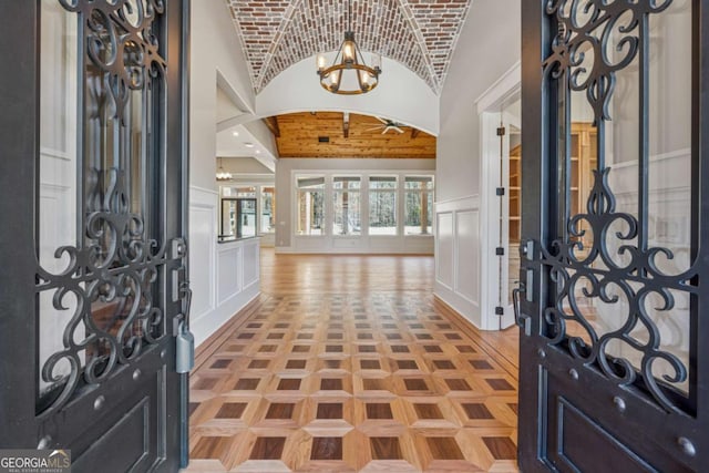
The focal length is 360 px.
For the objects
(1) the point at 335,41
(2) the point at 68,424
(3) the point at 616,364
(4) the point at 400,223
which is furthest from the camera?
(4) the point at 400,223

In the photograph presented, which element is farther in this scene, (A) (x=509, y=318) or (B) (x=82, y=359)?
(A) (x=509, y=318)

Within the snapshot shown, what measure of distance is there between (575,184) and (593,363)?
2.40 feet

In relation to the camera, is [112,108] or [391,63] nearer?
[112,108]

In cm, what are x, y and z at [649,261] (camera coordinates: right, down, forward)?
(73, 6, 87)

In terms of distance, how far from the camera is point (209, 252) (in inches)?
131

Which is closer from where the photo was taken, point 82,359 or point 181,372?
point 82,359

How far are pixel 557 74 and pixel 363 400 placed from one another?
1.92 metres

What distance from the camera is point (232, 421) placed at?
6.33ft

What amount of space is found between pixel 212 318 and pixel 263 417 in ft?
5.30

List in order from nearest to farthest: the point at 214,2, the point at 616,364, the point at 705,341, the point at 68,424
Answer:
the point at 705,341 → the point at 68,424 → the point at 616,364 → the point at 214,2

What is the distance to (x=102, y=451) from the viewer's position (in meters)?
1.00

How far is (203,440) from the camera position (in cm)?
176

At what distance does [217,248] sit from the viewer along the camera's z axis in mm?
3557

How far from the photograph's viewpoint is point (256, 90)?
509cm

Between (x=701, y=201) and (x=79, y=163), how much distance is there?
57.2 inches

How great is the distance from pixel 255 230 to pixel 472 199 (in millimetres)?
12376

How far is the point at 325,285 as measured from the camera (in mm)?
6156

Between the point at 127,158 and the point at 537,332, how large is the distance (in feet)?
5.05

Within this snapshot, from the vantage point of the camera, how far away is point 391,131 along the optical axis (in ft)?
32.4

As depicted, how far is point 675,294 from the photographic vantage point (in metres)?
1.04

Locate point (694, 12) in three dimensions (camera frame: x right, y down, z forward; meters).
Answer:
(0.78, -0.52, 0.82)

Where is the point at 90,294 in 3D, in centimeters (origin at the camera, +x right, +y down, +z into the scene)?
(-70, 15, 94)
